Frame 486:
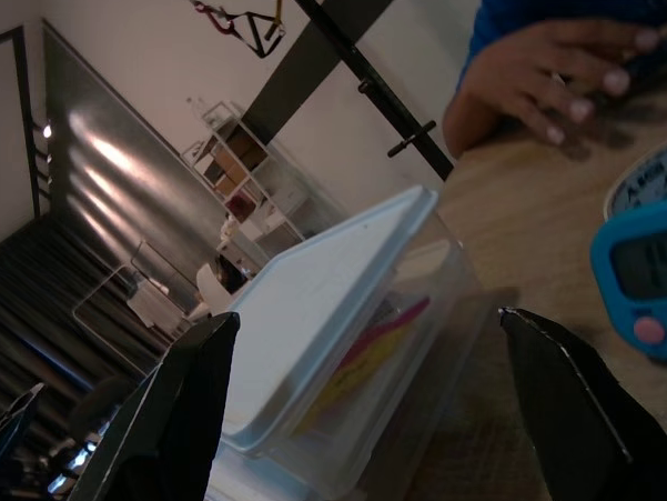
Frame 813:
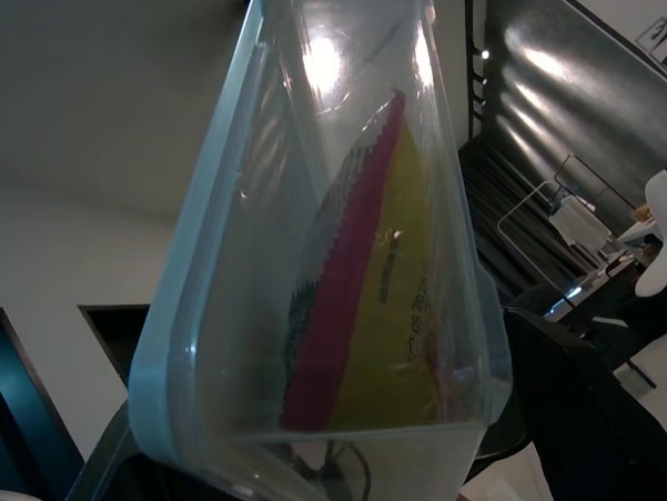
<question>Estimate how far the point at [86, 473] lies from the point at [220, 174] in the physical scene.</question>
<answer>0.051 m or so.</answer>
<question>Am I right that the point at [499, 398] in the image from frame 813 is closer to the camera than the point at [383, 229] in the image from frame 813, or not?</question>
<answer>yes</answer>
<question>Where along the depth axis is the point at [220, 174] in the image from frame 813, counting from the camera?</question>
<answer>Close to 0.082 m.</answer>
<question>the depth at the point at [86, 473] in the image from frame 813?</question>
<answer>Somewhere near 0.066 m.</answer>
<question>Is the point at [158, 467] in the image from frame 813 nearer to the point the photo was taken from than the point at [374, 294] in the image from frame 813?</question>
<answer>yes</answer>
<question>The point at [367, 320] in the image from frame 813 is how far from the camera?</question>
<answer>It's roughly 0.089 m from the lens.</answer>
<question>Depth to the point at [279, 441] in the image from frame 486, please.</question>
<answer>Looks like 0.181 m.</answer>
